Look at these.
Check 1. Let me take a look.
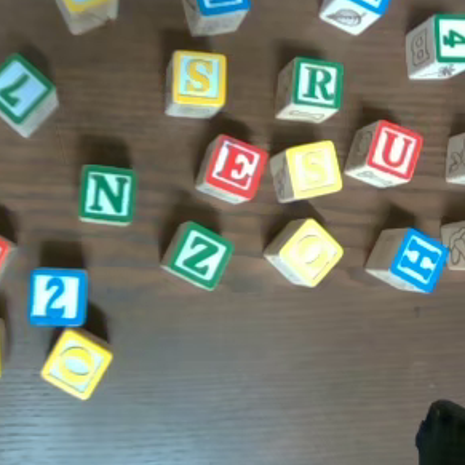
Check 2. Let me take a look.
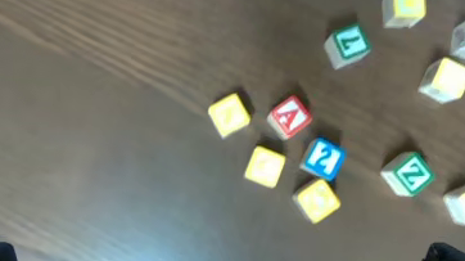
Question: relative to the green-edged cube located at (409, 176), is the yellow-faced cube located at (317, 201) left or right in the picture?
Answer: left

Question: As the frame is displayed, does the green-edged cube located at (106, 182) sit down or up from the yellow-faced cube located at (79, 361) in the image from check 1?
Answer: up

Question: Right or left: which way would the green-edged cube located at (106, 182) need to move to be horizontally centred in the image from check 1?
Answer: right

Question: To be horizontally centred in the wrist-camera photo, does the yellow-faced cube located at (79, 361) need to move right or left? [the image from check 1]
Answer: right

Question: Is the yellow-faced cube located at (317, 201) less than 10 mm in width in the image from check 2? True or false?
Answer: false

